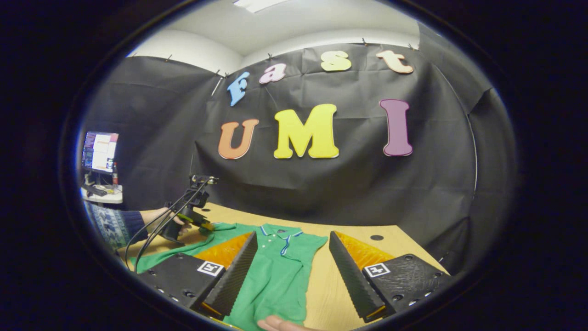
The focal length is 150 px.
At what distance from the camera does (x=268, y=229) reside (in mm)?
548

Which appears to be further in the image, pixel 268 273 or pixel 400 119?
pixel 400 119

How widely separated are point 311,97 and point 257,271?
88.7cm

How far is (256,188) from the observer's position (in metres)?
0.824

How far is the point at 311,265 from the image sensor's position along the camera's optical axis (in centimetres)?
32.2

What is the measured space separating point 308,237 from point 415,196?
53.4cm

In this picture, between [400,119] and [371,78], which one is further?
[371,78]

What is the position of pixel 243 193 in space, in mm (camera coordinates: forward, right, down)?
(865, -324, 171)

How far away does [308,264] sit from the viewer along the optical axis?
32.7 cm

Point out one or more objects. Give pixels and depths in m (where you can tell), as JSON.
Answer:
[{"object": "black cloth wall", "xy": [321, 184], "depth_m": 0.692}, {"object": "green short-sleeved polo shirt", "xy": [275, 271], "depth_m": 0.294}, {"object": "dark patterned sleeve", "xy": [115, 225]}]

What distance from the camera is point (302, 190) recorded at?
72.6cm

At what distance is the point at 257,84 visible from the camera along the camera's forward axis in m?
0.902

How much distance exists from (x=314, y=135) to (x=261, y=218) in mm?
553

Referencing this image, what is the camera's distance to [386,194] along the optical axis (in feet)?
1.900

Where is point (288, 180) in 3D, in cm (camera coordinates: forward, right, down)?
(75.3, -3.6, 6.3)

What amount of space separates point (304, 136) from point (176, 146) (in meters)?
0.945

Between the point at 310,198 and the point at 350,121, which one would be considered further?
the point at 310,198

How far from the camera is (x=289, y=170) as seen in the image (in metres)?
0.756
